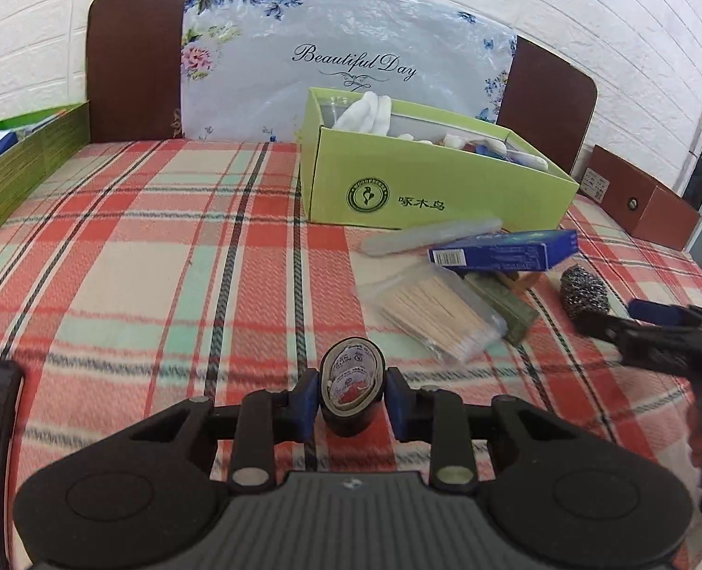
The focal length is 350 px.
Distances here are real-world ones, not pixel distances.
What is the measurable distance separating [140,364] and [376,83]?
0.45 meters

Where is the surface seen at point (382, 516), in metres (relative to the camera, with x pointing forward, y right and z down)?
(0.049, 0.005, 0.039)

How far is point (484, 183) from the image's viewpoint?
28.7cm

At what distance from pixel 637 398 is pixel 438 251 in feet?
0.71

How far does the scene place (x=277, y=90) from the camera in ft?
1.37

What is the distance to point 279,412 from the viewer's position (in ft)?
0.31

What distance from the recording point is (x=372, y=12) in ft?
1.17

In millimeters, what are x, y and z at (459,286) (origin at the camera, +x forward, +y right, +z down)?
(235, 76, 1)

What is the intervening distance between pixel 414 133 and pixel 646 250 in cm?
47.2

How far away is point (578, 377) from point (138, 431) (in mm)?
267

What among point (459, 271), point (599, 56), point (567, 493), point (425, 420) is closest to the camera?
point (567, 493)

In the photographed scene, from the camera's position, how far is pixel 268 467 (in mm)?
63

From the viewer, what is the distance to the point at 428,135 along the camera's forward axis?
0.40 m

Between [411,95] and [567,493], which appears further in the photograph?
[411,95]

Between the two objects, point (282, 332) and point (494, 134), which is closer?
point (282, 332)

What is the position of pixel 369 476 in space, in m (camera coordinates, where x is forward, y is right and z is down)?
(0.060, 0.004, 0.037)

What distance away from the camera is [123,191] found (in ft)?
0.95

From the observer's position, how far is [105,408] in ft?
0.45

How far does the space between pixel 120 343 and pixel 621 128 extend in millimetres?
879

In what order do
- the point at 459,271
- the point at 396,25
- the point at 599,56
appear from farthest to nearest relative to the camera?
the point at 599,56 > the point at 396,25 > the point at 459,271

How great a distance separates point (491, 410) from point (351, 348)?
0.07 metres

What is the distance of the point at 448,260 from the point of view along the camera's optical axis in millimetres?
258

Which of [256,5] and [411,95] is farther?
[411,95]
